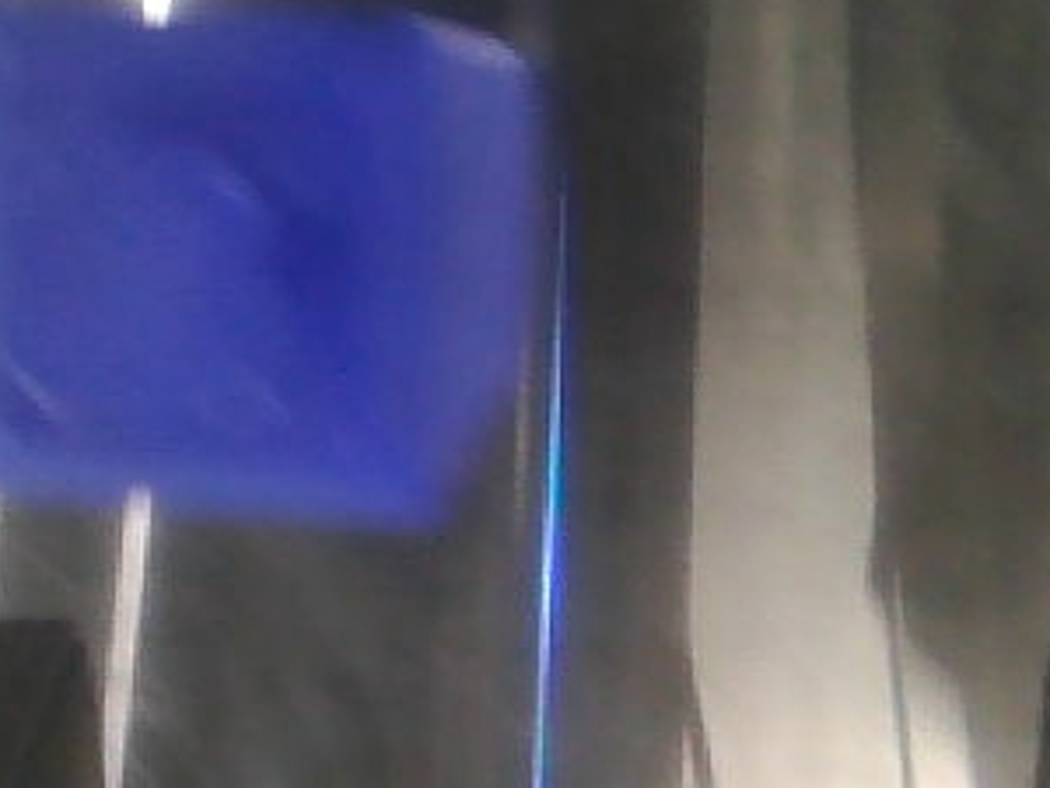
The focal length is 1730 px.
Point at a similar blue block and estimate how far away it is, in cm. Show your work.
Position in the image: (257, 222)
Endpoints: (238, 515), (254, 8)
Size in the image = √((254 - 238)² + (515 - 8)²) = 507 px
True size ≈ 4.7 cm
Depth = focal length × true size / size in the image = 1730 × 4.7 / 507 = 16.0 cm
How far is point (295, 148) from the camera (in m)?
0.157
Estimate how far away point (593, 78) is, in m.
0.225
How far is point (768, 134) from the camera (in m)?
0.224
